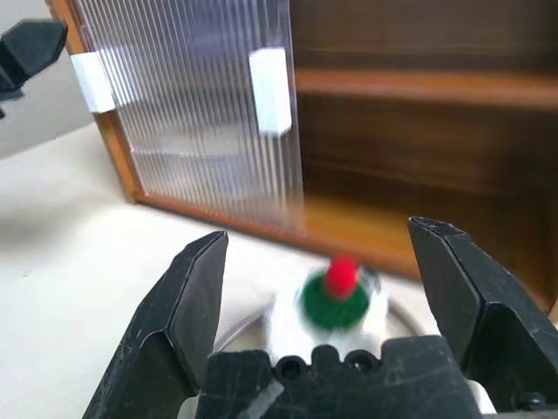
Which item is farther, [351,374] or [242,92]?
[242,92]

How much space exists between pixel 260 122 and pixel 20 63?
15.6 cm

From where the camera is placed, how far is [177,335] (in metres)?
0.069

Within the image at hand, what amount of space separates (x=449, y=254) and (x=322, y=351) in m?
0.039

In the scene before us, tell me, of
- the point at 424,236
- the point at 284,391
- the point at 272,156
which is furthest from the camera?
the point at 272,156

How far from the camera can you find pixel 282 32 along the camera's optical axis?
0.231 metres

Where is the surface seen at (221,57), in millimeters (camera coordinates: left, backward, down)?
(41, -262, -117)

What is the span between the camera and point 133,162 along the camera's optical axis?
0.393 meters

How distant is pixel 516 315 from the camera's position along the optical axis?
63 mm

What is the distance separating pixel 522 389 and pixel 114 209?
0.412 metres

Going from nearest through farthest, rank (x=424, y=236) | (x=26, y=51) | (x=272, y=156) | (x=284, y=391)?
(x=284, y=391) → (x=424, y=236) → (x=26, y=51) → (x=272, y=156)

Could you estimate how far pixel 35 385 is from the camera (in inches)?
9.18

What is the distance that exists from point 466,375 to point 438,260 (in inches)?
1.04

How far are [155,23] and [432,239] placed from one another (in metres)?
0.273

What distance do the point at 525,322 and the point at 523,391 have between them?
12 millimetres

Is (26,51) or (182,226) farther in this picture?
(182,226)

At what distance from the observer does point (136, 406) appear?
6.1cm

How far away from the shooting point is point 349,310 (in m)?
0.167

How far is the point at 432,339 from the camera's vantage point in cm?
6.2

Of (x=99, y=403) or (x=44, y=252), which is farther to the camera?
(x=44, y=252)

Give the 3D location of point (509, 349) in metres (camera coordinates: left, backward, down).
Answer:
(-0.044, -0.064, 0.026)

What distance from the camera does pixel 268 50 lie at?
23.8 centimetres

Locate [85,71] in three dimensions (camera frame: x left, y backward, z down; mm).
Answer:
(174, -310, -128)
